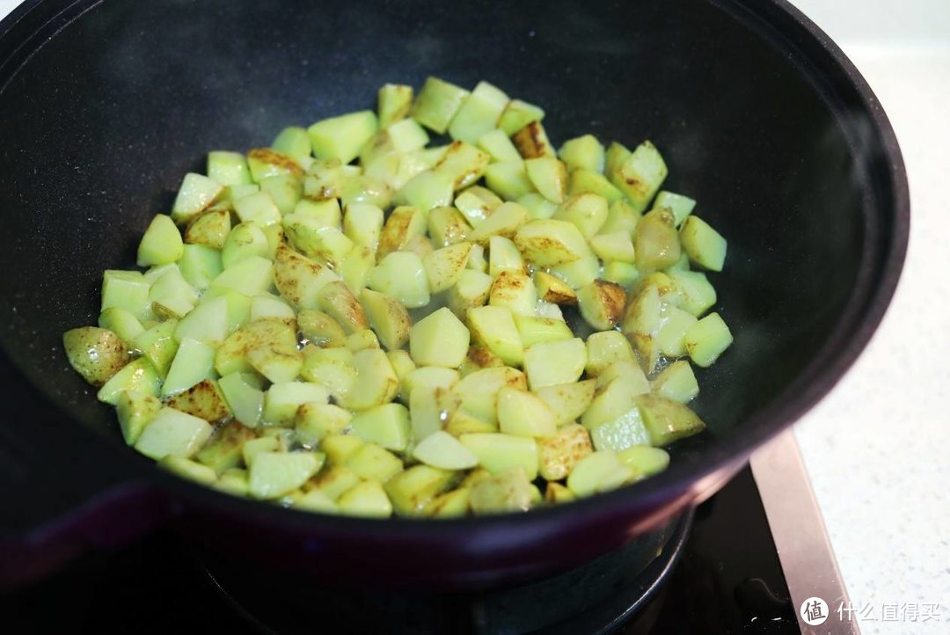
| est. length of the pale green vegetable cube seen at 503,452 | 1.0 inches |
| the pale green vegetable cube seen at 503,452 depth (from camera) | 16.9 inches |
